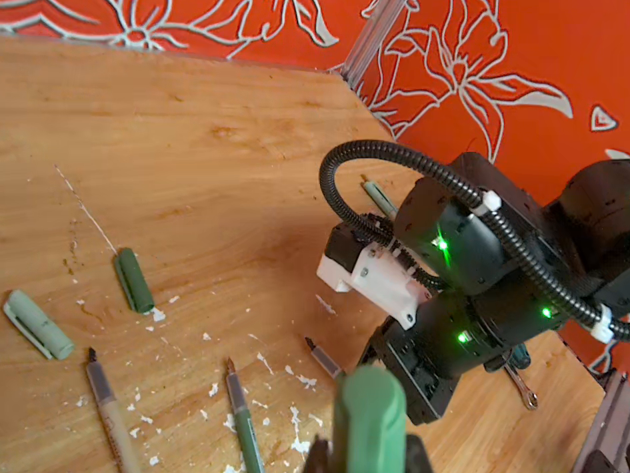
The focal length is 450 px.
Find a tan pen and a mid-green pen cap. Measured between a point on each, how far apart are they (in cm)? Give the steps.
Tan pen: at (109, 409), depth ≈ 31.0 cm
Mid-green pen cap: at (24, 311), depth ≈ 32.1 cm
Offset across the image ≈ 9.0 cm
Depth offset = 32.1 - 31.0 = 1.1 cm
Straight-line distance = √(offset across the image² + depth offset²) = √(9.0² + 1.1²) = 9.1 cm
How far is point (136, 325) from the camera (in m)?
0.368
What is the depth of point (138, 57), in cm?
60.5
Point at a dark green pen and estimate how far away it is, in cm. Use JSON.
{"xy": [242, 414], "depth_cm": 35.7}
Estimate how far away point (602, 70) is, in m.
0.702
